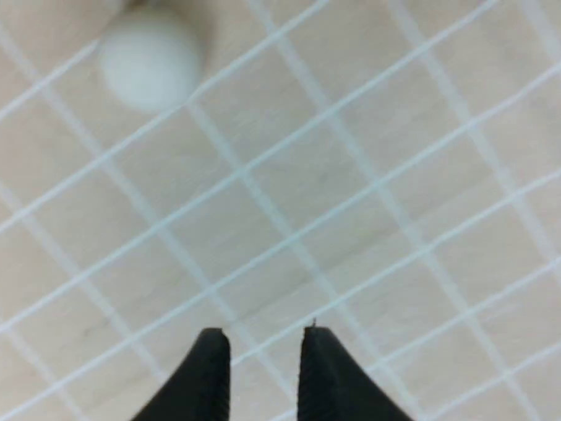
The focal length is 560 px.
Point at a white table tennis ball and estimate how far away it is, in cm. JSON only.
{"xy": [152, 56], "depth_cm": 22.7}
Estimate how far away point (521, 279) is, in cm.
26.5
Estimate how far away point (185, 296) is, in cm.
26.6
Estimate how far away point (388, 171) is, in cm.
25.1
